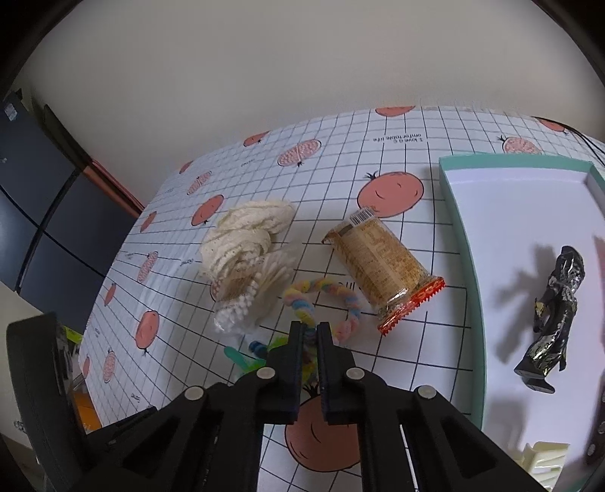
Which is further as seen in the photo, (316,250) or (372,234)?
(316,250)

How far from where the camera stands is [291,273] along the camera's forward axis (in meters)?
0.214

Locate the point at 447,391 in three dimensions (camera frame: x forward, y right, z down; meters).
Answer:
(0.115, 0.092, 0.081)

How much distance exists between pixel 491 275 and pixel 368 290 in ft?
0.325

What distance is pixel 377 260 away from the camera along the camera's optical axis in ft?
0.524

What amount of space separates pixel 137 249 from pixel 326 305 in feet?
1.644

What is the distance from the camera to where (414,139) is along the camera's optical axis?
245 mm

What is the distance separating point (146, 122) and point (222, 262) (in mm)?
808

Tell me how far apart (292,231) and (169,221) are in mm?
338

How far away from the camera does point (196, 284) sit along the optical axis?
27.2 centimetres

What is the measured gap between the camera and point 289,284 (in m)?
0.213

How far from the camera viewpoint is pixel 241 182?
0.359 m

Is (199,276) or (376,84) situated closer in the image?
(199,276)

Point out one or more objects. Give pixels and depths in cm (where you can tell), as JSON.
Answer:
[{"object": "dark figurine", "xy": [552, 318]}, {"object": "wrapped biscuit pack", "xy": [382, 273], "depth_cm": 15.5}, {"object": "teal-rimmed tray", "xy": [459, 242], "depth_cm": 15.1}]

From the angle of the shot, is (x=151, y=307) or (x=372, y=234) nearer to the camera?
(x=372, y=234)

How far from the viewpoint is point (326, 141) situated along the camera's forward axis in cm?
31.9

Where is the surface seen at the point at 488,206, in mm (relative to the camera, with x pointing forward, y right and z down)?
(159, 164, -56)

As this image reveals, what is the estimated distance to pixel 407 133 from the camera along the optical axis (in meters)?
0.256
